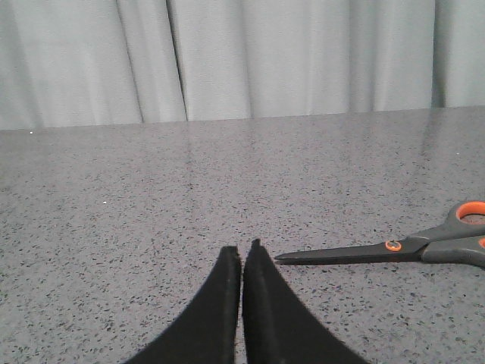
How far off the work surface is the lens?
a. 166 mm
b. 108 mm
a.

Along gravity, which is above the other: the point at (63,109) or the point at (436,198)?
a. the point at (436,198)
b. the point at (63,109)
b.

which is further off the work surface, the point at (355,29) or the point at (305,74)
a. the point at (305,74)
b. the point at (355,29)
b.

